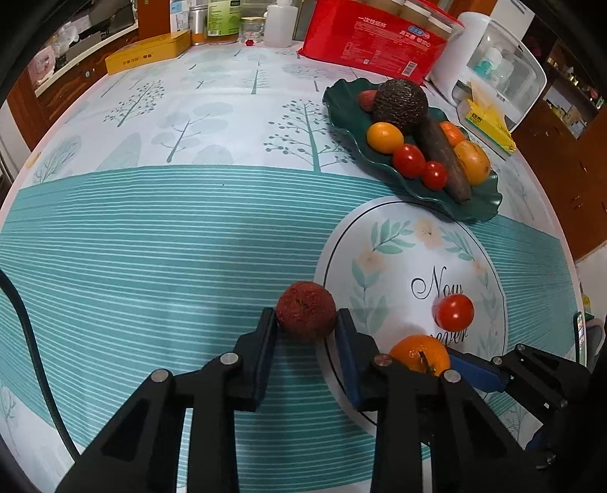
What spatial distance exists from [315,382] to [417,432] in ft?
0.264

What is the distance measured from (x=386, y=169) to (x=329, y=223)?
0.064 metres

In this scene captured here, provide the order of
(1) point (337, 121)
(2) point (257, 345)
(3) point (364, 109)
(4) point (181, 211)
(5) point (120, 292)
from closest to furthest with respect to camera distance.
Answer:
(2) point (257, 345), (5) point (120, 292), (4) point (181, 211), (1) point (337, 121), (3) point (364, 109)

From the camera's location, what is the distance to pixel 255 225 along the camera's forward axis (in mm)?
149

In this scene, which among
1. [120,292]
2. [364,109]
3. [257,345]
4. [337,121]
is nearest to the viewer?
[257,345]

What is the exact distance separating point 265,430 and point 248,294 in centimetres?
7.9

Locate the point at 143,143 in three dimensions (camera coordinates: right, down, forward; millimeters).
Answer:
(-151, -108, 165)

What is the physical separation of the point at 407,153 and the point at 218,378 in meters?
0.204

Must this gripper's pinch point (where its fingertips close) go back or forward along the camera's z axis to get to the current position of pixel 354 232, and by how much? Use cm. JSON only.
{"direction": "forward", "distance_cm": 3.1}

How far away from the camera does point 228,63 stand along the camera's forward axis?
0.865 ft

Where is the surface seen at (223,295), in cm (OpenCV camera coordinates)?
(-4.5, 2.2, 12.7)

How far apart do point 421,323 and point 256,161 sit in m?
0.174

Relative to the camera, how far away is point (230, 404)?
0.061 metres

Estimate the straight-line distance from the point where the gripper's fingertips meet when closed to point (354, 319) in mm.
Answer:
33

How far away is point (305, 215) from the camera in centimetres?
16.0

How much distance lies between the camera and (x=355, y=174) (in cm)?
18.7

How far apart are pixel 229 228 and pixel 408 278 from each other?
0.417 ft

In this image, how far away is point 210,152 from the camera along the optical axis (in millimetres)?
171

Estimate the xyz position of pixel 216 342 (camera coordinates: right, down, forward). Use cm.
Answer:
(-4.7, 4.7, 11.6)

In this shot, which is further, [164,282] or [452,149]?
[452,149]

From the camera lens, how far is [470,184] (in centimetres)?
20.1

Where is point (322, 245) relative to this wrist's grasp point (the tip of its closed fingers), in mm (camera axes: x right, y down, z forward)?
(14, -42, 22)

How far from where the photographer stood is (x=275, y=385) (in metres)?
0.112

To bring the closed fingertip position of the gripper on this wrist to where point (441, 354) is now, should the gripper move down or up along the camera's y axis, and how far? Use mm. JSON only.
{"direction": "down", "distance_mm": 17}

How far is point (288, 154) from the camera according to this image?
7.19 inches

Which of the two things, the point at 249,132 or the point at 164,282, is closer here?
the point at 164,282

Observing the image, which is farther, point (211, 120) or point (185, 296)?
point (211, 120)
